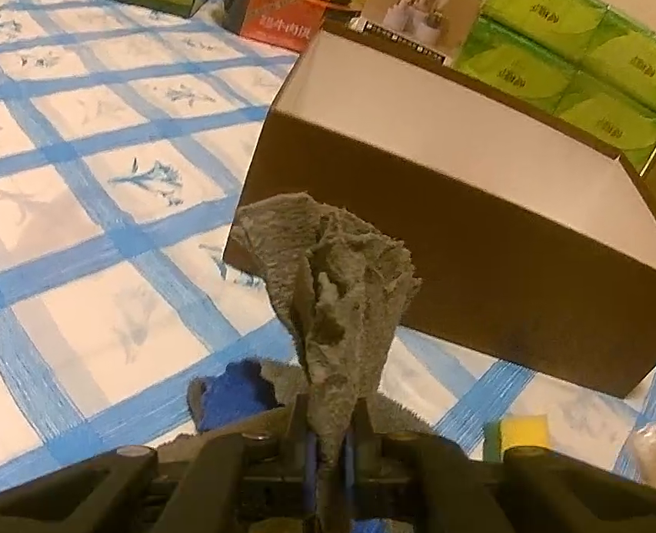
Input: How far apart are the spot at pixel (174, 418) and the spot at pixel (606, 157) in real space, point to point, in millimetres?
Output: I get 495 mm.
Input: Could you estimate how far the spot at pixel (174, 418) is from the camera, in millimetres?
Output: The spot at pixel (174, 418) sits about 283 mm away.
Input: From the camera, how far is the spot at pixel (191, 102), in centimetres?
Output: Estimated at 54.3 cm.
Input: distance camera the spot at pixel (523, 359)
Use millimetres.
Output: Roughly 403 mm.
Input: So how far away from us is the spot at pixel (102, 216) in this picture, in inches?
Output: That's 14.9 in.
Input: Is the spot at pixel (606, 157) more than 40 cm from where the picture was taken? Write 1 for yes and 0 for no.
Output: 1
